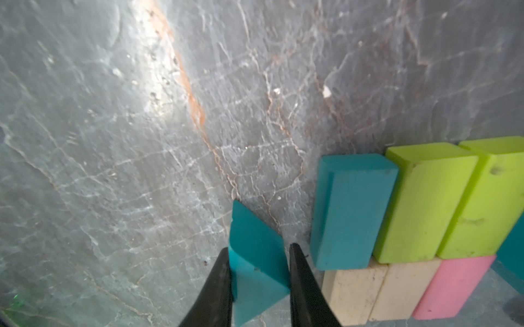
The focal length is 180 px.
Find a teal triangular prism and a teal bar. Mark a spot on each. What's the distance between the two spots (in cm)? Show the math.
Teal triangular prism: at (255, 263), depth ~ 8.1 cm
Teal bar: at (351, 212), depth ~ 8.5 cm
Difference in the image plane ~ 4.9 cm
Depth difference = 8.5 - 8.1 = 0.4 cm
Straight-line distance = sqrt(difference in the image plane**2 + depth difference**2) = sqrt(4.9**2 + 0.4**2) = 4.9 cm
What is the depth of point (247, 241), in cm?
8.7
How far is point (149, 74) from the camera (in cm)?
7.3
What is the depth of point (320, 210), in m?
0.09
